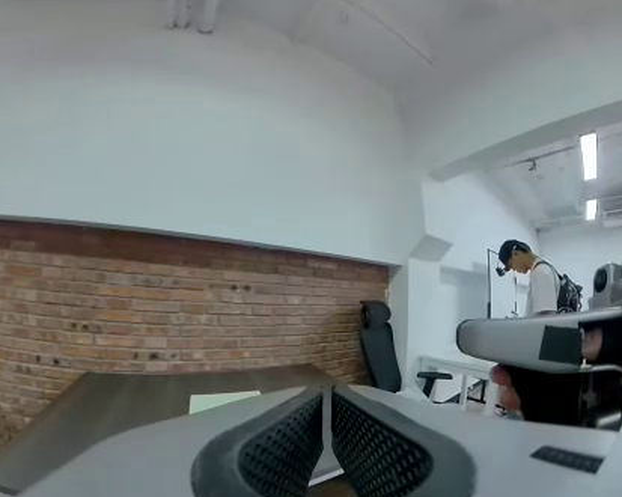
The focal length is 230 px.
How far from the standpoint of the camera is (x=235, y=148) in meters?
1.15

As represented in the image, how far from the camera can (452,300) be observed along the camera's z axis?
1.88 metres

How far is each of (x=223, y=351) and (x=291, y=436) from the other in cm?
116.9

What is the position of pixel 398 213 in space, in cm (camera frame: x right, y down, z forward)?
(67.2, -28.3, 168.4)

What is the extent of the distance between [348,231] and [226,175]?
772 millimetres

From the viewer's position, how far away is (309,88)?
1494mm

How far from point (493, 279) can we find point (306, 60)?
272.4cm

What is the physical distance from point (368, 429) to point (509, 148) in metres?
1.84

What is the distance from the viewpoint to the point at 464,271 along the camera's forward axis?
2.07 m

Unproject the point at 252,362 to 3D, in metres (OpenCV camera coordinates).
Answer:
(-0.323, 0.605, 1.113)

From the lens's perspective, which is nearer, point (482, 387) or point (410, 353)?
point (410, 353)

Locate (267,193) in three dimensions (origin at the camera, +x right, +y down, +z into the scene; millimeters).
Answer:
(-232, -293, 1195)

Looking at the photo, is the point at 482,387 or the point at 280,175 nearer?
the point at 280,175

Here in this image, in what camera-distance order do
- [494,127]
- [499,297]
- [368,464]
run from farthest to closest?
[499,297]
[494,127]
[368,464]

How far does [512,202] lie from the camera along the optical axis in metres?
3.59

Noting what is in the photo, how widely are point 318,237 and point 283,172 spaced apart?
0.42m

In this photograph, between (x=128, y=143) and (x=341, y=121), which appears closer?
(x=128, y=143)

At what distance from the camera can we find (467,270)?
6.802ft

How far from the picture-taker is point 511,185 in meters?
3.21

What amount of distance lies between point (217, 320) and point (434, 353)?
5.221 ft

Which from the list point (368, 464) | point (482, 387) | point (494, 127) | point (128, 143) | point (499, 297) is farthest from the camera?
point (499, 297)

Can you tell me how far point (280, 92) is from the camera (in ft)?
4.48

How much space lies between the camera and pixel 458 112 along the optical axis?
143.3cm
